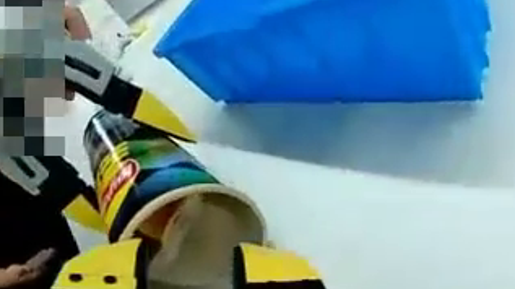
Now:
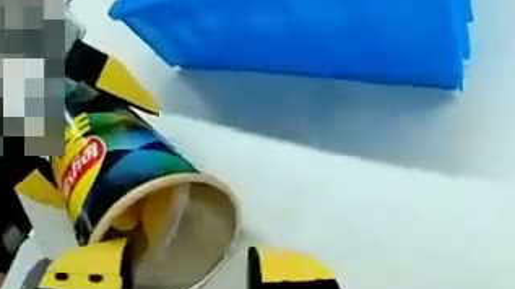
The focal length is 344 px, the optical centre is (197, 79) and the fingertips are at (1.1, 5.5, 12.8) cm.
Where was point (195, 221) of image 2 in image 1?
[224, 238]
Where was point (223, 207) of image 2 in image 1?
[246, 220]
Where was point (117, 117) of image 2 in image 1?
[154, 144]
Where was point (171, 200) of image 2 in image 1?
[194, 211]
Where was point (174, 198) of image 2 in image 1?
[197, 209]
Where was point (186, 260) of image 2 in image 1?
[215, 274]
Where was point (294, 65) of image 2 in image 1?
[325, 92]
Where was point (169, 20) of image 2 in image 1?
[209, 56]
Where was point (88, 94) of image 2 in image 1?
[130, 127]
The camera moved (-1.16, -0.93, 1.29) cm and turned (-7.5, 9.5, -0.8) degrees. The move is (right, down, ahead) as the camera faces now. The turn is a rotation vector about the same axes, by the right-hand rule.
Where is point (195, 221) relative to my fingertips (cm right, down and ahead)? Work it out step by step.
Match in image 1: (224, 238)
Lens distortion: too large to triangulate
Depth by eye ≈ 15.6 cm
Right of the camera ≈ -0.1 cm
Down from the camera ≈ 6.9 cm
From the fingertips = (right, down, depth) - fingertips = (-0.1, 6.9, 15.6) - (1.1, 5.5, 12.8) = (-1.2, 1.4, 2.8) cm
Would the fingertips close on that exact spot? no
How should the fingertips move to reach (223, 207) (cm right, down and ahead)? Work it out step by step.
Match in image 1: (246, 220)
Lens distortion: too large to triangulate
Depth by eye ≈ 14.1 cm
Right of the camera ≈ 1.1 cm
Down from the camera ≈ 5.5 cm
From the fingertips = (right, down, depth) - fingertips = (1.1, 5.5, 14.1) - (1.1, 5.5, 12.8) = (0.0, 0.0, 1.3) cm
Would the fingertips close on that exact spot? maybe
